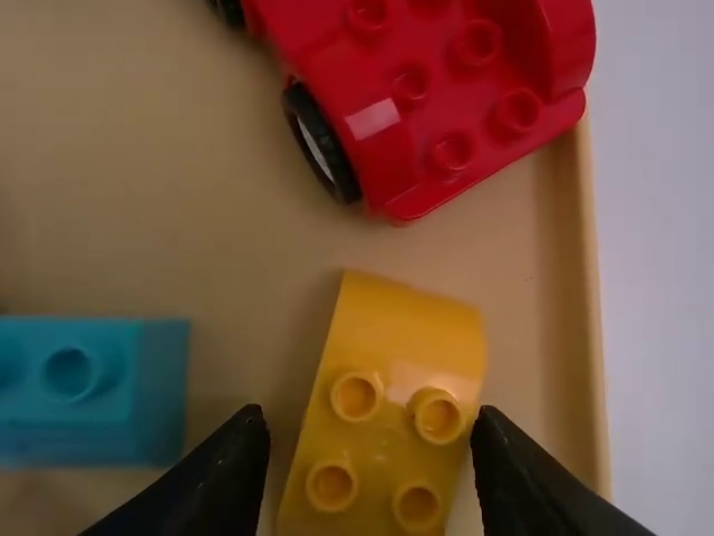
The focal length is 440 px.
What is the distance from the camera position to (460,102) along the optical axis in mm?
88

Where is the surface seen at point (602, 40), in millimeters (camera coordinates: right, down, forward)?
(64, -62, 116)

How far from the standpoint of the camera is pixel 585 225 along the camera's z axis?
0.342 ft

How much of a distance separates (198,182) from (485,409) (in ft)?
0.274

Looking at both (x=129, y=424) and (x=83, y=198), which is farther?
(x=83, y=198)

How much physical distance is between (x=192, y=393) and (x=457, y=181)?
0.251 feet

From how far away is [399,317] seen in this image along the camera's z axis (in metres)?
0.089

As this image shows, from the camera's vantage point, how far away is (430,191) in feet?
0.292

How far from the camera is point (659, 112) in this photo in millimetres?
116

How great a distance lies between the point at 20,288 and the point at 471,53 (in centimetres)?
11.3

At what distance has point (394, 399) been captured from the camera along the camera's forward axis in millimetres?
85

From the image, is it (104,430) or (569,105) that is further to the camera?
(569,105)

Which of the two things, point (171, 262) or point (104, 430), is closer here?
point (104, 430)

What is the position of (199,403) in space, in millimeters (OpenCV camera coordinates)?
(-39, 31, 101)

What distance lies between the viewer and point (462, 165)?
0.284 feet

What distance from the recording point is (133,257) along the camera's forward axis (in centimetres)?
10.2

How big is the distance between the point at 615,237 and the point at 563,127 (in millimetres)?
36

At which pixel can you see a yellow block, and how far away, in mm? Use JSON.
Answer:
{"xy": [392, 385], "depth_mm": 85}
